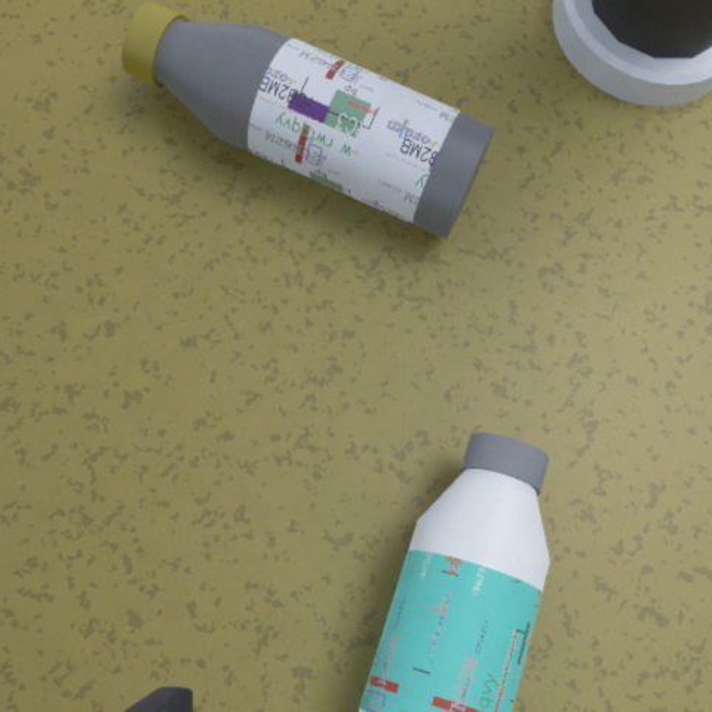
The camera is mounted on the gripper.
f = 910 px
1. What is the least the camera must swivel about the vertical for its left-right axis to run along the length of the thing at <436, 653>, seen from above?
About 71 deg.
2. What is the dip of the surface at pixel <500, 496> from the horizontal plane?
About 26 deg.
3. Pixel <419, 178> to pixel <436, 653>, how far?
About 17.0 cm.
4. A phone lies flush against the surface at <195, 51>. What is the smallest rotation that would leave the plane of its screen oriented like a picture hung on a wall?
About 63 deg.
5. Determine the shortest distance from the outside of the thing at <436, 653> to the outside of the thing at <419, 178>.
About 8.2 cm.
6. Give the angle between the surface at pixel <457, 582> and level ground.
About 19 deg.
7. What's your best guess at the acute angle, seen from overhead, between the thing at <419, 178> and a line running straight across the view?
About 24 deg.
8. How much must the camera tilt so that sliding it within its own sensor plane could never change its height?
About 18 deg.
